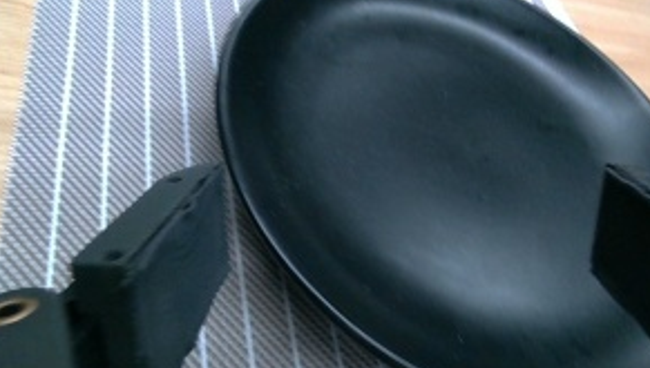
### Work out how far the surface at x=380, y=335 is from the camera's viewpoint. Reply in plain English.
11.4cm, roughly.

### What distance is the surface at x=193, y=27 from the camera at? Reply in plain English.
Depth: 20.8cm.

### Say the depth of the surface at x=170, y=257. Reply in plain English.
Estimated at 7.6cm.

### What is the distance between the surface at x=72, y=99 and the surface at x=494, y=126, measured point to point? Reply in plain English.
It's about 17.0cm.

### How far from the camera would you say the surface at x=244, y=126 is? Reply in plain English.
It's roughly 15.7cm from the lens.

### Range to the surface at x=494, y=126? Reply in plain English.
Looks like 21.7cm.

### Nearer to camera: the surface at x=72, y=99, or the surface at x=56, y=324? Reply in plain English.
Pretty sure it's the surface at x=56, y=324.

